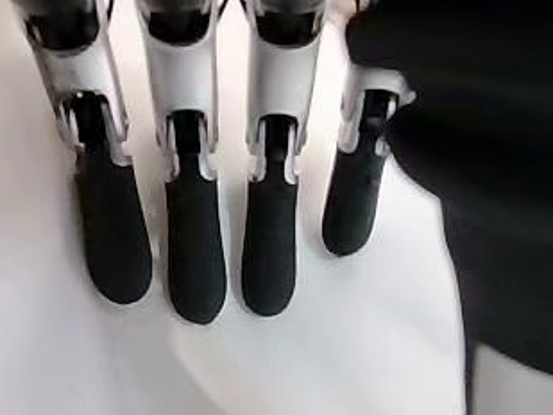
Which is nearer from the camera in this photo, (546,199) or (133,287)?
(546,199)

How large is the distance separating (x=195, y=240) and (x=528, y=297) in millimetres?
87

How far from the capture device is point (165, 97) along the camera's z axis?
0.428 ft

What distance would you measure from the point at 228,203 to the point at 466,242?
0.100m

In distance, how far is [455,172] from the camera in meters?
0.062

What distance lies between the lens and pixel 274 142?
14.2 cm

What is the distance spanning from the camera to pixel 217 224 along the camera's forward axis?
0.142m

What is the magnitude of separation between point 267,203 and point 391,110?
3.7cm

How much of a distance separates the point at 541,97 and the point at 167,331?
0.345 feet

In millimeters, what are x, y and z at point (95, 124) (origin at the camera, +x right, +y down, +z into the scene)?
(-40, -19, 124)

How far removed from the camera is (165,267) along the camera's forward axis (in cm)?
14.5

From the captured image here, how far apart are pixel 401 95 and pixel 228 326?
69 mm

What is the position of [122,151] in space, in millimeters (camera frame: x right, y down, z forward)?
(-36, -13, 131)

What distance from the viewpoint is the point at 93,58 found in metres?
0.116

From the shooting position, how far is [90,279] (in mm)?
133

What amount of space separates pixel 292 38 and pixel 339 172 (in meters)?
0.043

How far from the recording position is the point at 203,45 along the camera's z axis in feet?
0.412

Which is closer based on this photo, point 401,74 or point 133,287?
point 401,74

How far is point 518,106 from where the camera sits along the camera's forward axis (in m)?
0.055

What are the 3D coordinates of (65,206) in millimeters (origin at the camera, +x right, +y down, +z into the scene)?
(-54, -1, 139)

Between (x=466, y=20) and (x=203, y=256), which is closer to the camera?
(x=466, y=20)
